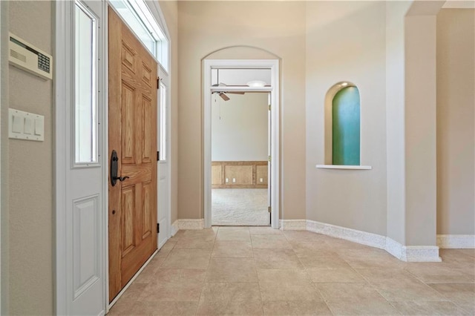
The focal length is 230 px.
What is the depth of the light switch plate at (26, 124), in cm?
97.0
